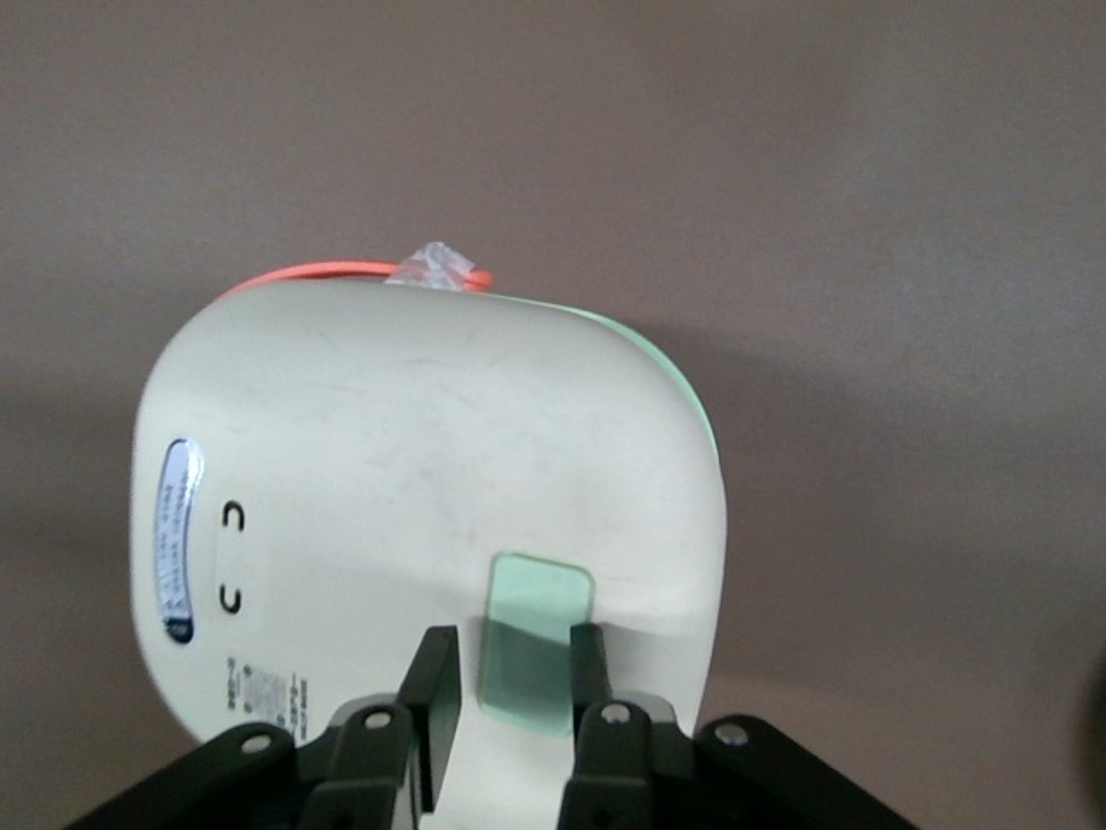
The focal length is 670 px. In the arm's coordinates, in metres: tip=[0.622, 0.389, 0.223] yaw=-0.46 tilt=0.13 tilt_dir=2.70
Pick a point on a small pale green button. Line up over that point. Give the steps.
Small pale green button: pixel (540, 597)
Going straight down, the gripper lands at: (523, 634)
Offset right in the picture ≈ 0.004 m
Offset up in the picture ≈ 0.010 m
Picture right, in the arm's axes = (cos(yaw), sin(yaw)) = (cos(-0.46), sin(-0.46)) = (0.896, -0.444)
Picture up, in the arm's axes = (-sin(yaw), cos(yaw)) = (0.444, 0.896)
Move = offset right × picture right + offset up × picture up = 0.004 × (0.896, -0.444) + 0.010 × (0.444, 0.896) = (0.008, 0.007) m
Goal = tip + move = (0.622, 0.389) + (0.008, 0.007) = (0.630, 0.396) m
Distance to move = √(0.008² + 0.007²) = 0.011 m
Lined up already (within 0.02 m)? 0.011 < 0.02, so yes
